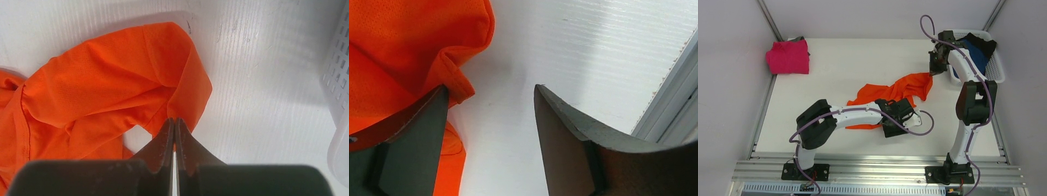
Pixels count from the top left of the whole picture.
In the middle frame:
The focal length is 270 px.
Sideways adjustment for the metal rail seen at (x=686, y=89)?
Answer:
Estimate: 127mm to the right.
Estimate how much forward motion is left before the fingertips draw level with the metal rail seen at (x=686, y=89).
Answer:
12mm more.
